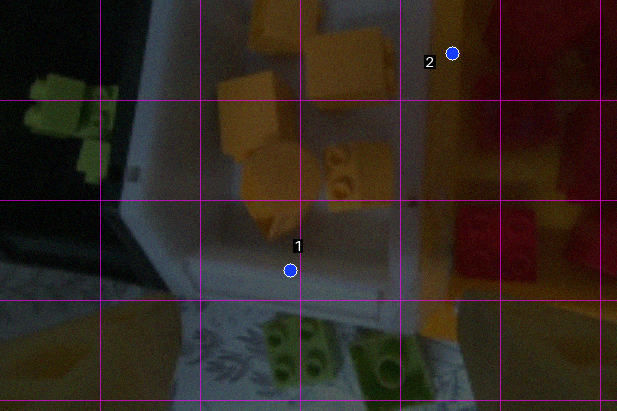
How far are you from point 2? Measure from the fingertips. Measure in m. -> 0.099 m
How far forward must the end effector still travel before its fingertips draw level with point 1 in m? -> 0.079 m
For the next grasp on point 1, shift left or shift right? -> left
